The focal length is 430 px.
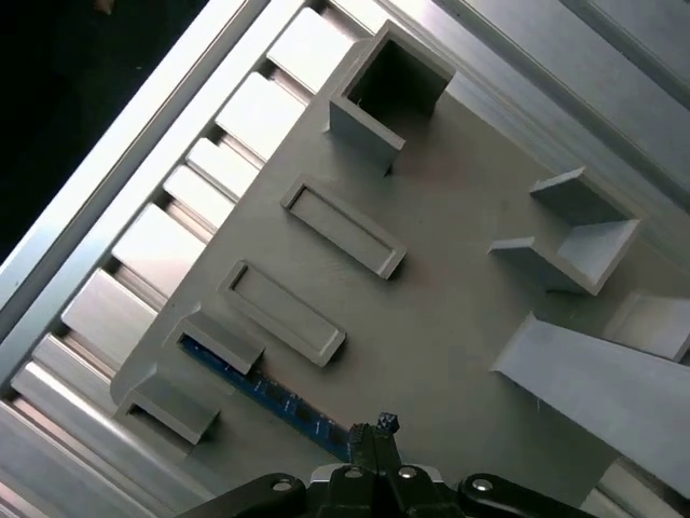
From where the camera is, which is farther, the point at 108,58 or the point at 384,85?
the point at 108,58

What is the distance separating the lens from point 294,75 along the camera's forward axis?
202 mm

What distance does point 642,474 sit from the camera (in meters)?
0.213

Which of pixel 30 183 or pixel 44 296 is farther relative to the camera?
pixel 30 183

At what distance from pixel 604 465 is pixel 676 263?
0.106 m

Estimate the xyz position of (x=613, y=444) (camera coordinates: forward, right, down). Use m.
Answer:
(0.115, 0.073, 0.049)

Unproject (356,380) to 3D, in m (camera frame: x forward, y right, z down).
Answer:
(0.200, 0.006, 0.054)

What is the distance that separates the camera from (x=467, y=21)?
8.11 inches

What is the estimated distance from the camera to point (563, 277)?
0.546 ft

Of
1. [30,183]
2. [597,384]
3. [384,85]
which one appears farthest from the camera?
[30,183]

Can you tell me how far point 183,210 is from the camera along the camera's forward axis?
0.672 feet

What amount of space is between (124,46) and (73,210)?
1.024 meters

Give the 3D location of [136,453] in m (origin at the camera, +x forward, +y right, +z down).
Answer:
(0.204, -0.100, 0.091)

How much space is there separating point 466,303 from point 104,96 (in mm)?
1101

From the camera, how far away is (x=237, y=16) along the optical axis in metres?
0.201

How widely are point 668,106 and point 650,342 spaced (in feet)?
0.390

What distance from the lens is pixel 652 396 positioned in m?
0.111

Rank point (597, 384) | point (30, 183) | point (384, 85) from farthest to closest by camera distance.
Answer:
point (30, 183)
point (384, 85)
point (597, 384)

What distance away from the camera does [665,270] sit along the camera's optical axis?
7.97 inches

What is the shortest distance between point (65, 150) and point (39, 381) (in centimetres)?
100.6

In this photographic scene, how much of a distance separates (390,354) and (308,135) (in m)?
0.108

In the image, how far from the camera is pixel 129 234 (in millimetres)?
202

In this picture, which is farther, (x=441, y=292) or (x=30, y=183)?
(x=30, y=183)
